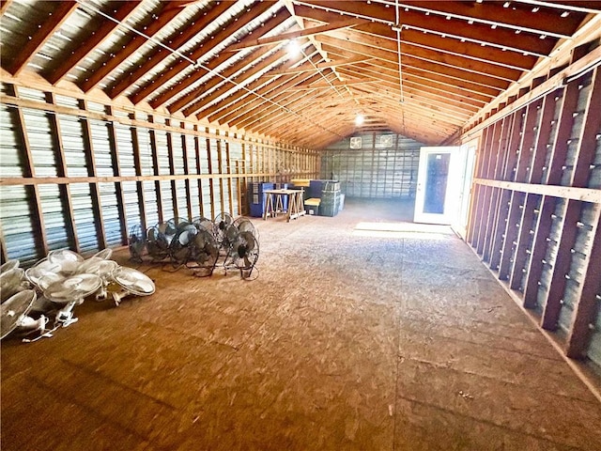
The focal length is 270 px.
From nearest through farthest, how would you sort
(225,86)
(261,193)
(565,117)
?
(565,117)
(225,86)
(261,193)

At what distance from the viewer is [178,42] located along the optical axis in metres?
3.92

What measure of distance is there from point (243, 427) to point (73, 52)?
5109 millimetres

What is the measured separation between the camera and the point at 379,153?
15.0 meters

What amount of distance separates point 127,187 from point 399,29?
5.25 m

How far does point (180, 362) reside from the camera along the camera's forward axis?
217cm

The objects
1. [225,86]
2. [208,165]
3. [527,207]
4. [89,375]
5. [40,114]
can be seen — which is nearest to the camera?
[89,375]

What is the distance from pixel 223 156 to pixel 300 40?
155 inches

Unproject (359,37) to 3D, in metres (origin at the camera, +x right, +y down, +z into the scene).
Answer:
(0.90, -2.87, 4.07)

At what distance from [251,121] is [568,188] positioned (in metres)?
7.60

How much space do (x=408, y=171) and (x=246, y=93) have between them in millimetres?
10976

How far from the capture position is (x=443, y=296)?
10.9 feet

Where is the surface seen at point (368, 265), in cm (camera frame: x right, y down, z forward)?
(113, 66, 440)

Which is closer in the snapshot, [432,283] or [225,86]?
[432,283]

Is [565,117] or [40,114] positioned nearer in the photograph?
[565,117]

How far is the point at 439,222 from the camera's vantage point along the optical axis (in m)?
7.79

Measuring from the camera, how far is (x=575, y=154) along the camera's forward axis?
2.46 m

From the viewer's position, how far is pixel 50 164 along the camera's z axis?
13.4ft

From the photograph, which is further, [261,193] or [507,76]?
[261,193]

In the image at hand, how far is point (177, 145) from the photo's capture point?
20.4 feet

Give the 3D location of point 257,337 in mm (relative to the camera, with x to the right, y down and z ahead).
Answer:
(-401, 1052, 2498)

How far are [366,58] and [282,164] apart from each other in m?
7.25

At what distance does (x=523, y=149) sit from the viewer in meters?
3.44
